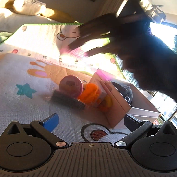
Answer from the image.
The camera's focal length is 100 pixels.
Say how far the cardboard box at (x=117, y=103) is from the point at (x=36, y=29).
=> 677 millimeters
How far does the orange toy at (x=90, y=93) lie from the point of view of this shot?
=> 243 millimeters
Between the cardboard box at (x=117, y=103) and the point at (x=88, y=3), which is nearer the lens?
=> the cardboard box at (x=117, y=103)
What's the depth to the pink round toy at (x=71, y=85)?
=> 223 millimeters
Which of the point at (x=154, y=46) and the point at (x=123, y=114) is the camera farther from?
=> the point at (x=123, y=114)
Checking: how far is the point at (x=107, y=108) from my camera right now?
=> 241 millimeters
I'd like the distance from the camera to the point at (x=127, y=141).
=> 62 millimeters
